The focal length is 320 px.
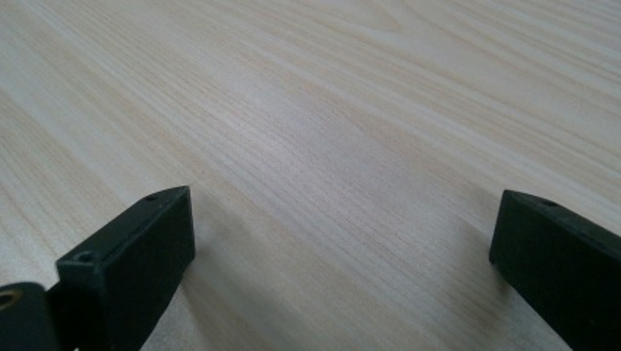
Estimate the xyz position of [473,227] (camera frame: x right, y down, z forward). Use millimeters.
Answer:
(53, 17, 103)

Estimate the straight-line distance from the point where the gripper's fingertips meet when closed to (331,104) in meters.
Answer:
0.037

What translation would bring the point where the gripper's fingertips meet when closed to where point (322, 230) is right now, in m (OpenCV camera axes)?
(-0.005, 0.011, -0.010)

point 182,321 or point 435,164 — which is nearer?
point 182,321

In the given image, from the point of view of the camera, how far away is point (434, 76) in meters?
0.132

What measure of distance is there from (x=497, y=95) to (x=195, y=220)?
12.5 centimetres

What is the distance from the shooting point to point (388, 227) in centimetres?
10.3

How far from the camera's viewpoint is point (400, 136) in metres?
0.119

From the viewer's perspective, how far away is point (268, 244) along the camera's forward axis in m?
0.100

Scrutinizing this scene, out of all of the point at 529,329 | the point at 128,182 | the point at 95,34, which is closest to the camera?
the point at 529,329

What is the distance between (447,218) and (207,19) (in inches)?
5.34

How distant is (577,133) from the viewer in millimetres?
120

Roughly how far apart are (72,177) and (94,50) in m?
0.065

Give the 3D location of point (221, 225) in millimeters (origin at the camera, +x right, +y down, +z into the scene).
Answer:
(-28, 16, 103)

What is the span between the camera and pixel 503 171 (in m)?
0.112

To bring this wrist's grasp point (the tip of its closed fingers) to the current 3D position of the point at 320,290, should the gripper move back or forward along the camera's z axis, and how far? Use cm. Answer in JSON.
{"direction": "back", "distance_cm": 1.9}

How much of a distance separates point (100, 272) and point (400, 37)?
14.3cm

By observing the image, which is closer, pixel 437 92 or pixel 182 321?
pixel 182 321

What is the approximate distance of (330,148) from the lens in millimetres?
116

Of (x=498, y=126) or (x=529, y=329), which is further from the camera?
(x=498, y=126)

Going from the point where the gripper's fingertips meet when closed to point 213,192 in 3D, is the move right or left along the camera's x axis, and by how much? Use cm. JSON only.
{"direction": "left", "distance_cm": 4.2}

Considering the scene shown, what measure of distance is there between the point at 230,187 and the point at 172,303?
39mm

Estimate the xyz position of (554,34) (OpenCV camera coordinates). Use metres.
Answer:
(0.112, -0.065, 0.145)

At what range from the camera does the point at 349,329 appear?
89 mm

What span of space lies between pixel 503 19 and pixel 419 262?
0.417 ft

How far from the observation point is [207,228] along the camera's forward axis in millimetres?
102

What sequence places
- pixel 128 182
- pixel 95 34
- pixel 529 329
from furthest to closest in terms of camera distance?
pixel 95 34
pixel 128 182
pixel 529 329
